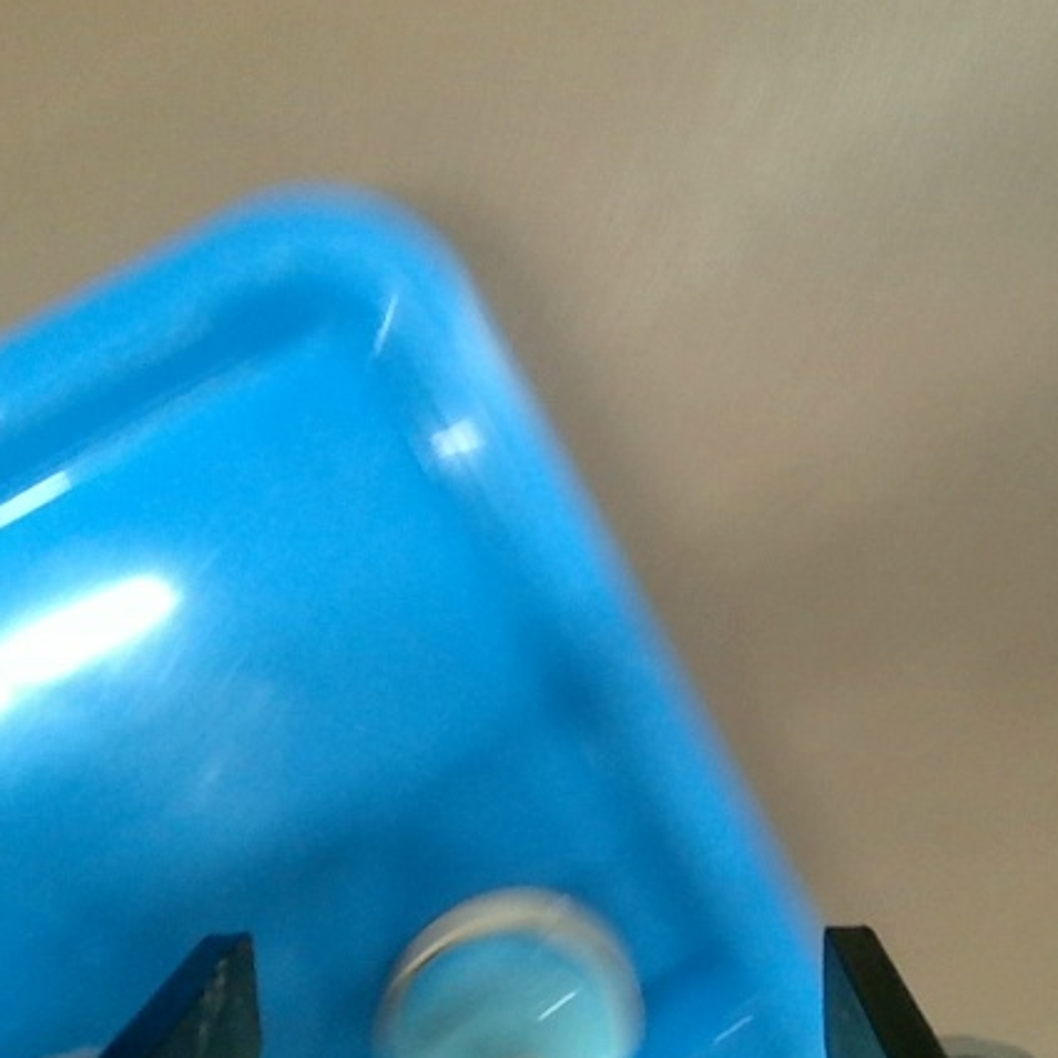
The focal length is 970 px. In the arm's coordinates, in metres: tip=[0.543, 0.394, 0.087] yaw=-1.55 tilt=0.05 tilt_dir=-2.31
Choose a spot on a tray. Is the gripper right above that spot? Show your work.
Tray: at (623, 646)
Spot straight below the gripper: (546, 777)
Error right in the picture ≈ 0.018 m
Error up in the picture ≈ 0.041 m
Picture right, in the arm's axes = (cos(yaw), sin(yaw)) = (cos(-1.55), sin(-1.55)) = (0.021, -1.000)
Picture up, in the arm's axes = (-sin(yaw), cos(yaw)) = (1.000, 0.021)
Move = error right * picture right + error up * picture up = 0.018 * (0.021, -1.000) + 0.041 * (1.000, 0.021) = (0.041, -0.017) m
New position = tip + move = (0.543, 0.394) + (0.041, -0.017) = (0.584, 0.377) m
Distance to move = sqrt(0.041^2 + (-0.017)^2) = 0.044 m
Lined up (within 0.02 m)? 0.044 >= 0.02, so no
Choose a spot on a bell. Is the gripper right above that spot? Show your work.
Bell: at (511, 1029)
Spot straight below the gripper: (546, 777)
Error right in the picture ≈ -0.009 m
Error up in the picture ≈ -0.051 m
Picture right, in the arm's axes = (cos(yaw), sin(yaw)) = (cos(-1.55), sin(-1.55)) = (0.021, -1.000)
Picture up, in the arm's axes = (-sin(yaw), cos(yaw)) = (1.000, 0.021)
Move = error right * picture right + error up * picture up = -0.009 * (0.021, -1.000) + (-0.051) * (1.000, 0.021) = (-0.051, 0.008) m
New position = tip + move = (0.543, 0.394) + (-0.051, 0.008) = (0.492, 0.402) m
Distance to move = sqrt((-0.051)^2 + 0.008^2) = 0.052 m
Lined up (within 0.02 m)? 0.052 >= 0.02, so no
